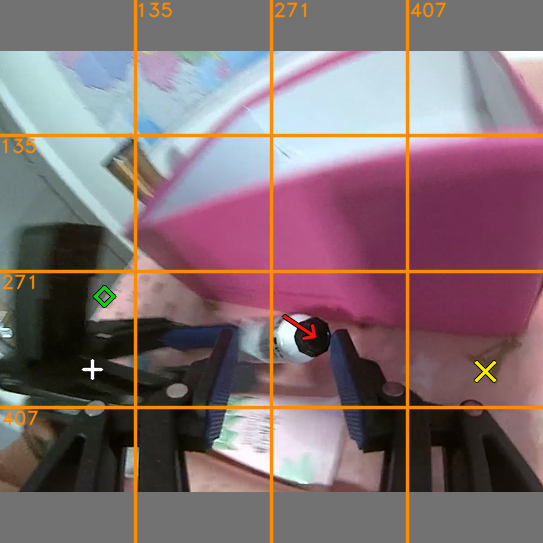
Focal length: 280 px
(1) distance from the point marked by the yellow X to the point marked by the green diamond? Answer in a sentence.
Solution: They're about 62.0 inches apart.
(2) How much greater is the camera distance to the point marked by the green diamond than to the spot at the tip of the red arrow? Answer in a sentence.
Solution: That's about 47.0 inches.
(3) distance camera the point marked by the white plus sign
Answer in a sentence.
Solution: The point marked by the white plus sign sits about 4.9 inches away.
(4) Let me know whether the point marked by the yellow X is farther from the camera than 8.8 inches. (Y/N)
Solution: N.
